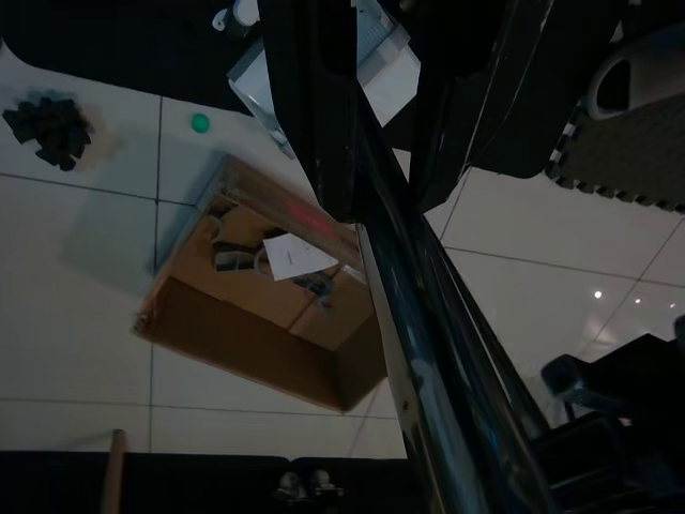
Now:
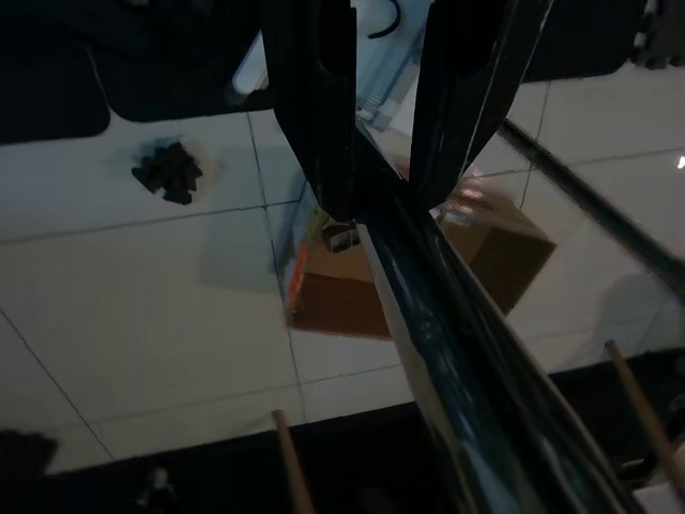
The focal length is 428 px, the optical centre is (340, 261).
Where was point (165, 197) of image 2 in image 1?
[38, 153]
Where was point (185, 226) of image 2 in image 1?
[60, 194]
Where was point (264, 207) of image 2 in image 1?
[156, 201]
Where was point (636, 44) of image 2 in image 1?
[551, 159]
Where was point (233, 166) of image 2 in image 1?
[131, 147]
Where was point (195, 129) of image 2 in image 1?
[97, 94]
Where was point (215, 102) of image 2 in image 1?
[127, 74]
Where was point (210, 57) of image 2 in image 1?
[132, 26]
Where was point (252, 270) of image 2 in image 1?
[125, 264]
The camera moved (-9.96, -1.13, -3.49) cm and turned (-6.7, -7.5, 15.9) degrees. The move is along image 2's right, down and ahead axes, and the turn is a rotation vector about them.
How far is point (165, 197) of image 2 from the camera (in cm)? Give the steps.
Match in image 1: (38, 153)
Lens distortion: small
Without the rotation = (38, 153) rotated by (6.7, 7.5, -15.9) degrees = (86, 186)
Shift in x = 86 - 165 = -79 px
Pixels from centre = 86 - 340 = -254 px
Depth = (focal length * move right - pixels from centre * move ahead) / shift = (428 * (-9.96) - (-254) * (-3.49)) / (-79) = (-4262.88 - 886.46) / (-79) = -5149.34 / (-79) = 65.2 cm
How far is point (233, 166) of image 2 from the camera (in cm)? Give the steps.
Match in image 1: (131, 147)
Lens distortion: small
Without the rotation = (131, 147) rotated by (6.7, 7.5, -15.9) degrees = (162, 154)
Shift in x = 162 - 233 = -71 px
Pixels from centre = 162 - 340 = -178 px
Depth = (focal length * move right - pixels from centre * move ahead) / shift = (428 * (-9.96) - (-178) * (-3.49)) / (-71) = (-4262.88 - 621.22) / (-71) = -4884.1 / (-71) = 68.8 cm
